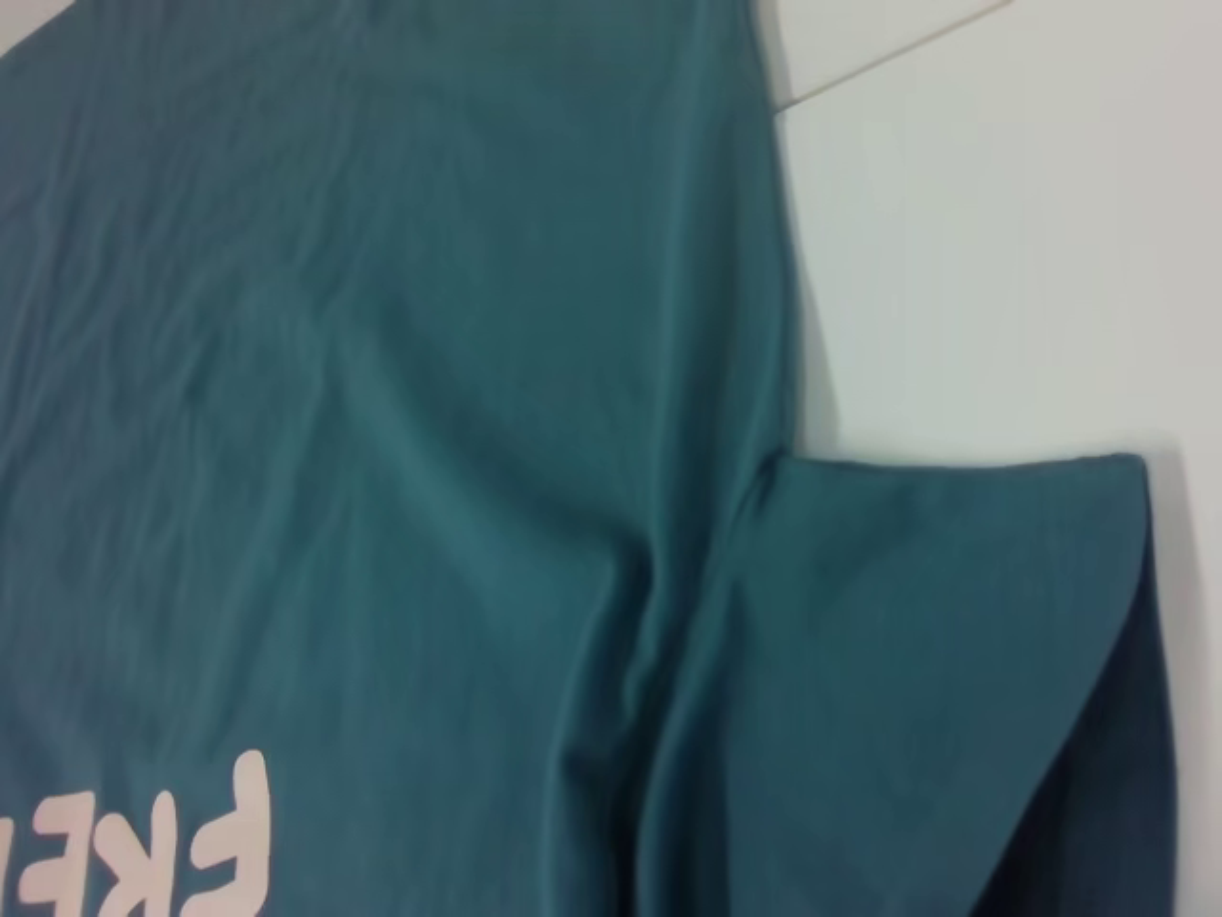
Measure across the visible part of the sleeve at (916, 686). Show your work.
Actual size ~ 9.7 cm
Endpoints: (676, 686), (1165, 686)
Apparent size = 1165 - 676 = 489 px
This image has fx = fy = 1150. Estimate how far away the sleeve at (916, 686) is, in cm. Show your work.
Depth = focal length * actual size / apparent size = 1150 * 9.7 / 489 = 22.8 cm
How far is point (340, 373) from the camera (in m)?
0.378
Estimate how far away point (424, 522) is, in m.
0.327
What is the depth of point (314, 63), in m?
0.474
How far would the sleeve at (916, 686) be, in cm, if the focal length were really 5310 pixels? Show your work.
Depth = focal length * actual size / apparent size = 5310 * 9.7 / 489 = 105.3 cm
